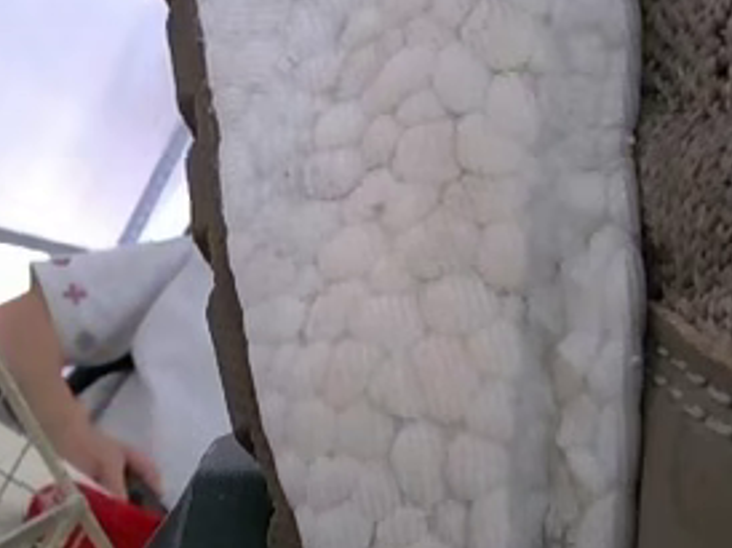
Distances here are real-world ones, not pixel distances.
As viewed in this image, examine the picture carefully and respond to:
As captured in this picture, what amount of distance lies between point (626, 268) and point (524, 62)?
0.014m

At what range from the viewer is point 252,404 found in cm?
6.7

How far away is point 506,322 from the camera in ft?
0.205

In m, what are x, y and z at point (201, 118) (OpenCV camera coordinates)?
(-0.011, -0.010, 0.072)

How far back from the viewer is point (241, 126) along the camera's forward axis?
0.071 m

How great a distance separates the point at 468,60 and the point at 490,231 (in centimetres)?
1.1

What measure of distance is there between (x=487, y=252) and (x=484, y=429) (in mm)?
11

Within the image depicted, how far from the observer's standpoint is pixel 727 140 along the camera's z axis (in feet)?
0.203

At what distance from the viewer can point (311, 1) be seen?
0.072m

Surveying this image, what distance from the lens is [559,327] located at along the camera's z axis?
0.063 metres

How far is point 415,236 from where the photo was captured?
6.5cm

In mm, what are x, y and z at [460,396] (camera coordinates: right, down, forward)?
(6, 7, 61)

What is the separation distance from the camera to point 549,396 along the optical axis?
0.062m

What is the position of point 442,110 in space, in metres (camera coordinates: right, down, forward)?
(0.005, -0.010, 0.066)

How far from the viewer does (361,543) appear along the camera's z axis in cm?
6.2
